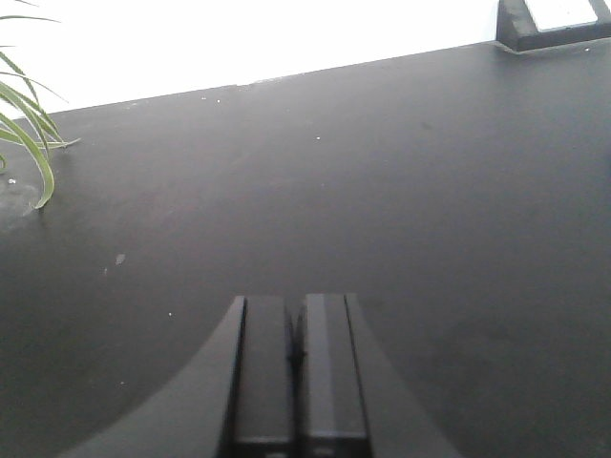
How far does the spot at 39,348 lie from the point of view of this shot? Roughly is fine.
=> Approximately 0.34 meters
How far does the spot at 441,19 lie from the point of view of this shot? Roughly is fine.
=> Approximately 0.77 meters
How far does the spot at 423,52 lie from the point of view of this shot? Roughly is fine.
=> Approximately 0.79 meters
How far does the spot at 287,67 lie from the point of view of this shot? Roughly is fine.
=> Approximately 0.80 meters
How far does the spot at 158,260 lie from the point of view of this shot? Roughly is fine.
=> Approximately 0.41 meters
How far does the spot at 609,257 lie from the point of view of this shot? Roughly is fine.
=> Approximately 0.32 meters
